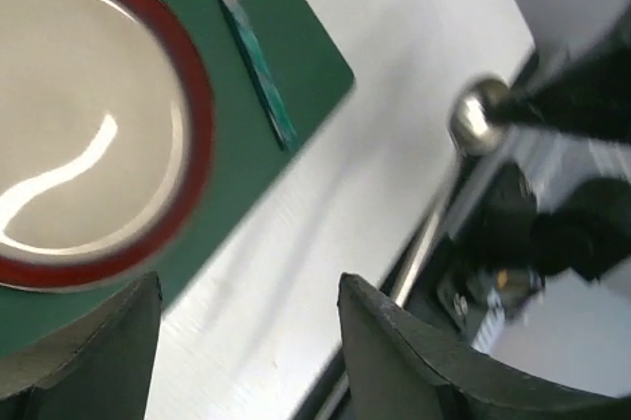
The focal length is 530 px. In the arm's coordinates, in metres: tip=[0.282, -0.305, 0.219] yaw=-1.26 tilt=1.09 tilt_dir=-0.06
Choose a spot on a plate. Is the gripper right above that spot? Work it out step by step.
Plate: at (30, 109)
Going straight down, the gripper lands at: (69, 276)
Error right in the image: about -0.023 m
Error up in the image: about 0.096 m
Image right, in the arm's axes = (cos(yaw), sin(yaw)) = (cos(-1.26), sin(-1.26)) = (0.306, -0.952)
Image up, in the arm's axes = (-sin(yaw), cos(yaw)) = (0.952, 0.306)
Move = error right * image right + error up * image up = -0.023 * (0.306, -0.952) + 0.096 * (0.952, 0.306) = (0.084, 0.051) m
Goal = tip + move = (0.282, -0.305) + (0.084, 0.051) = (0.366, -0.254) m
Distance to move = sqrt(0.084^2 + 0.051^2) = 0.098 m
Lined up (within 0.02 m)? 0.098 >= 0.02, so no
